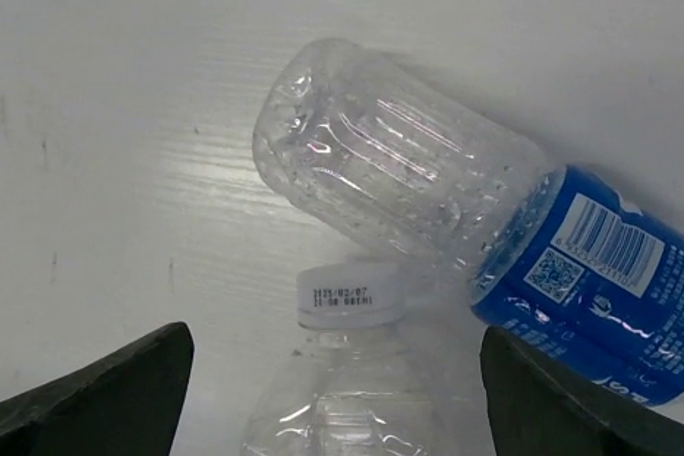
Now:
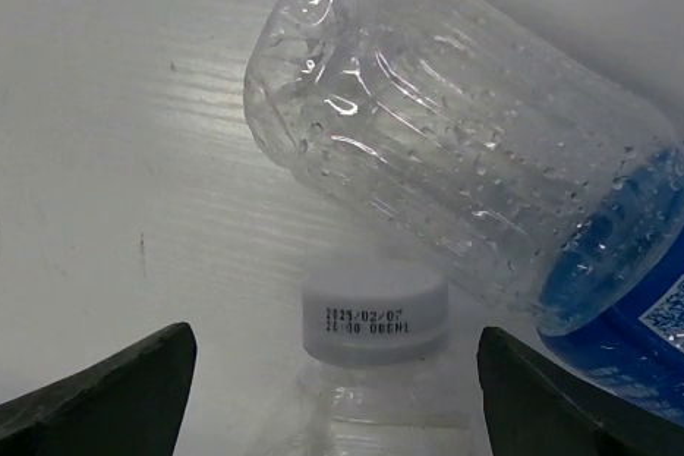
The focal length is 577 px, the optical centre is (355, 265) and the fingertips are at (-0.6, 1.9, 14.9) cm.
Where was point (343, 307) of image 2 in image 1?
[325, 288]
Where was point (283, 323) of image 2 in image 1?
[280, 323]
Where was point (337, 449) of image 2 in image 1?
[325, 391]
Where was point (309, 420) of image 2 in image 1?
[303, 375]
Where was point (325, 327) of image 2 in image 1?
[313, 304]
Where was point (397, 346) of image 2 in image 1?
[365, 314]
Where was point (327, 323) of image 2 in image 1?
[314, 300]
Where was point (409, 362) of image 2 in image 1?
[374, 325]
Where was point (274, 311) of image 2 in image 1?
[273, 314]
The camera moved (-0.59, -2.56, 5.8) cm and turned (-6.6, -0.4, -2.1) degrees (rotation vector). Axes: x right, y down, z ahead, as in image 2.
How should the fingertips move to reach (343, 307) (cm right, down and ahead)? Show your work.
Match in image 1: (325, 288)
Lens distortion: small
Corrected for the turn = (325, 288) rotated by (6.6, 0.4, 2.1) degrees = (329, 220)
Disparity in y = 220 - 307 = -87 px
Pixels from centre = 220 - 265 = -45 px
Depth = (focal length * move down - pixels from centre * move ahead) / disparity = (577 * (-2.56) - (-45) * 5.8) / (-87) = (-1477.12 - (-261)) / (-87) = -1216.12 / (-87) = 14.0 cm
Right of the camera = (x - centre x) * depth / focal length = (343 - 355) * 14.0 / 577 = -0.3 cm
Down from the camera = (y - centre y) * depth / focal length = (307 - 265) * 14.0 / 577 = 1.0 cm
Offset = (right, down, depth) - fingertips = (-0.3, 1.0, 14.0) - (-0.6, 1.9, 14.9) = (0.3, -0.9, -0.9) cm
Is that point where the fingertips would close? maybe
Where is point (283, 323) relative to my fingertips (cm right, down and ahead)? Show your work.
Match in image 1: (280, 323)
Lens distortion: small
Corrected for the turn = (280, 323) rotated by (6.6, 0.4, 2.1) degrees = (284, 254)
Disparity in y = 254 - 323 = -69 px
Pixels from centre = 254 - 265 = -11 px
Depth = (focal length * move down - pixels from centre * move ahead) / disparity = (577 * (-2.56) - (-11) * 5.8) / (-69) = (-1477.12 - (-63.8)) / (-69) = -1413.32 / (-69) = 20.5 cm
Right of the camera = (x - centre x) * depth / focal length = (283 - 355) * 20.5 / 577 = -2.6 cm
Down from the camera = (y - centre y) * depth / focal length = (323 - 265) * 20.5 / 577 = 2.1 cm
Offset = (right, down, depth) - fingertips = (-2.6, 2.1, 20.5) - (-0.6, 1.9, 14.9) = (-2.0, 0.2, 5.6) cm
Is that point where the fingertips would close? no
